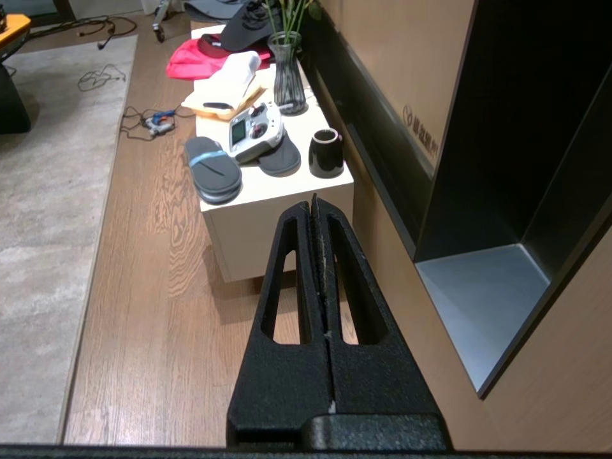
What's the distance to the floor at x=155, y=306 from the camera position?
A: 87.5 cm B: 124.7 cm
B
How far into the scene is the spot at pixel x=524, y=375, counting from the camera?
A: 56.3 cm B: 123.2 cm
A
Estimate how far the spot at pixel x=606, y=370 lies from the floor at x=155, y=306 in the physical scene.
A: 112.9 cm B: 79.2 cm
A
Is the spot at pixel x=204, y=57 nearer the camera than the spot at pixel x=76, y=85, or is it the reverse?
A: the spot at pixel x=204, y=57 B: the spot at pixel x=76, y=85
A
